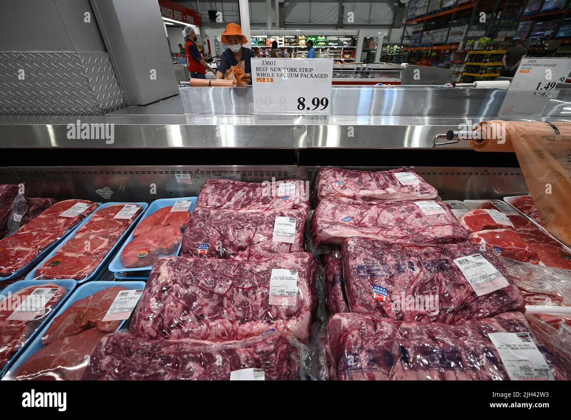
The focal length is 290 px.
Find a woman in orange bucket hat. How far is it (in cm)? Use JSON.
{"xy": [235, 52], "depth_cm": 262.6}
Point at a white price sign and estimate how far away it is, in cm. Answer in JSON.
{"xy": [291, 85], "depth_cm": 101.7}
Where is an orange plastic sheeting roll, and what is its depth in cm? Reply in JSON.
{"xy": [210, 83], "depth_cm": 178.5}
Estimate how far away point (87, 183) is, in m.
1.215
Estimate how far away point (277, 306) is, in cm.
76.0
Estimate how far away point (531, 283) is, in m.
0.869
